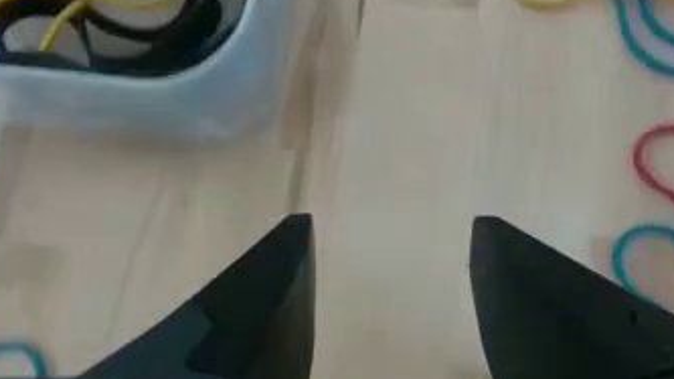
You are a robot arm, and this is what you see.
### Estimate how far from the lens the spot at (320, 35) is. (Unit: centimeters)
24.8

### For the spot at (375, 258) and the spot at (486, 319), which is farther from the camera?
spot at (375, 258)

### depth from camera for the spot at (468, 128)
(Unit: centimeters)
23.7

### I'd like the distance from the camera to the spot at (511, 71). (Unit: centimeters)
23.9

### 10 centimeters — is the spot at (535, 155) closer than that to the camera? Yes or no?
no

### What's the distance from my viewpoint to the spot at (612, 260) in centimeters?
22.4

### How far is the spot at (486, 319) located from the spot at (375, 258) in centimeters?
13.1

